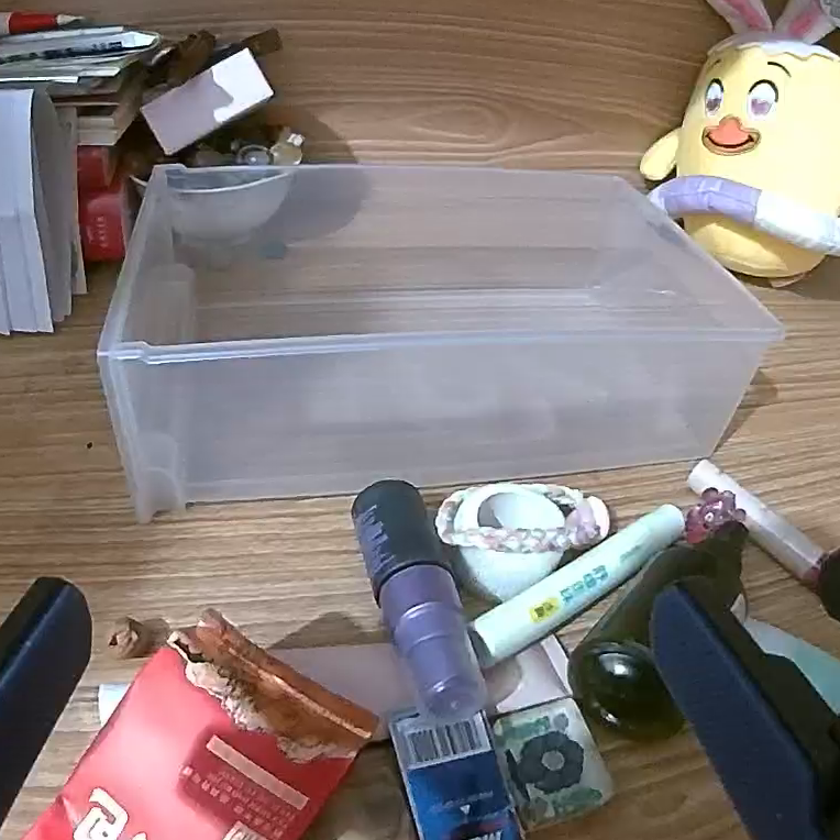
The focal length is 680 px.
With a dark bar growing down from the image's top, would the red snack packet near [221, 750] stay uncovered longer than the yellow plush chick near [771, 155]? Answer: yes
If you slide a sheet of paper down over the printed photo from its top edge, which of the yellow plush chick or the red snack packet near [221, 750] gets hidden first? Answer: the yellow plush chick
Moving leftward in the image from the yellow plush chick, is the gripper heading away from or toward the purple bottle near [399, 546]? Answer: toward
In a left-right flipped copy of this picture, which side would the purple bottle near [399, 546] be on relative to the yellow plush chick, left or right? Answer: right
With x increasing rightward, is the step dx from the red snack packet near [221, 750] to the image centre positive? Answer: yes
